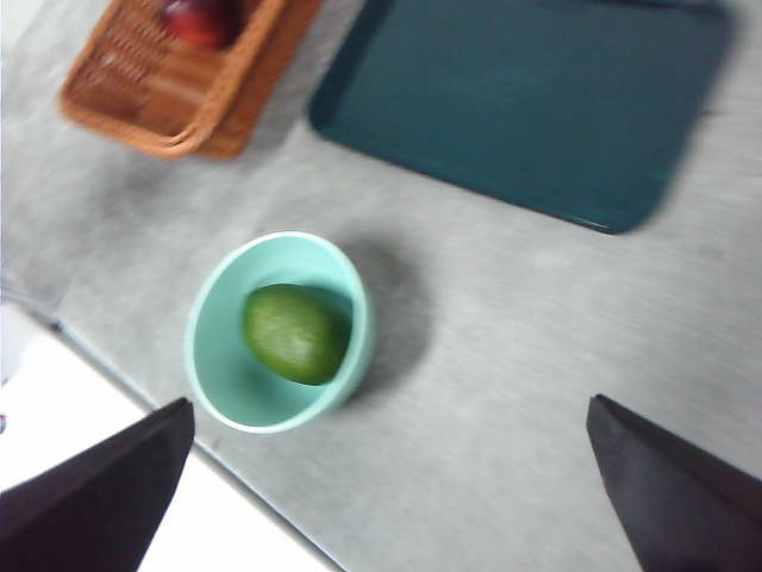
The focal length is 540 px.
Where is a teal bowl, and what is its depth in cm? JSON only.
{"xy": [247, 396], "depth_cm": 33.0}
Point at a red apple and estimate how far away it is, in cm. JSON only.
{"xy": [203, 23], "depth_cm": 43.3}
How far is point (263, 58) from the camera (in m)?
0.42
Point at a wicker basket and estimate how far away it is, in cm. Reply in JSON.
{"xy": [173, 98], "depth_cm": 48.6}
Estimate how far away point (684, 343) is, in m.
0.28
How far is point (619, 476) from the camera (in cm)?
10.7
